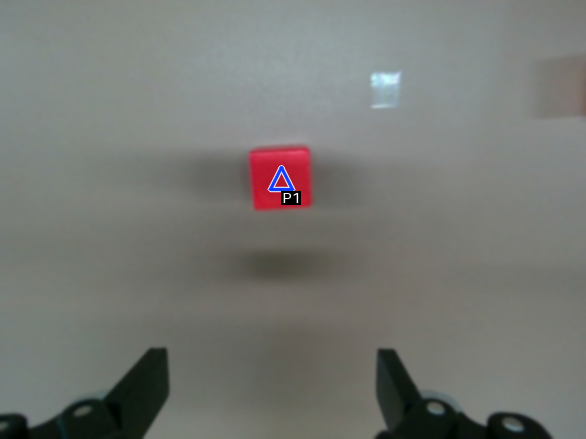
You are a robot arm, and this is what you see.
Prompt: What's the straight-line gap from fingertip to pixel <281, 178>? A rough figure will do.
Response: 7 inches

